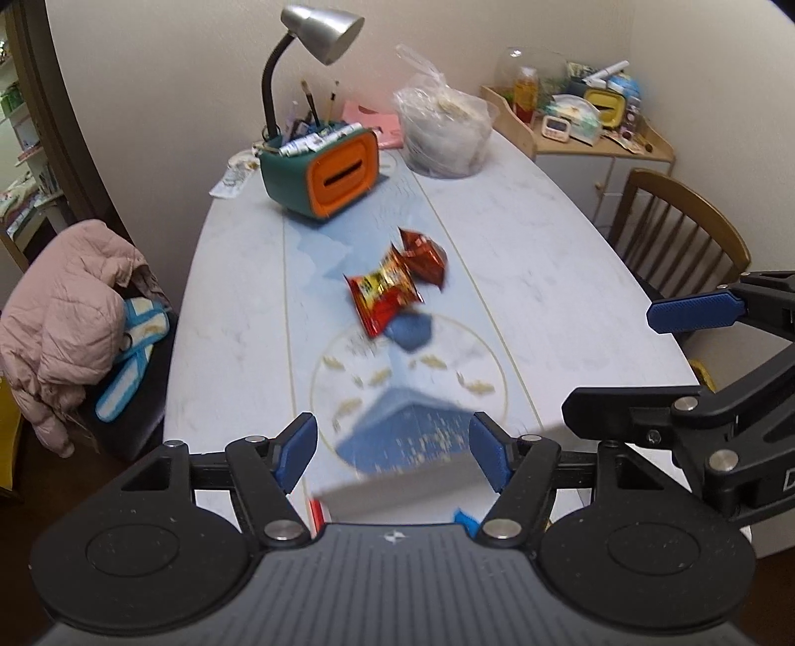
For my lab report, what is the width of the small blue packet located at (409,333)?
6.3 cm

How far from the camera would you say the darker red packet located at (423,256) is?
53.8 cm

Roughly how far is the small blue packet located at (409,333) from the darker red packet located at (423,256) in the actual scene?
11.7 cm

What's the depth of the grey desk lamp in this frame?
56.0 cm

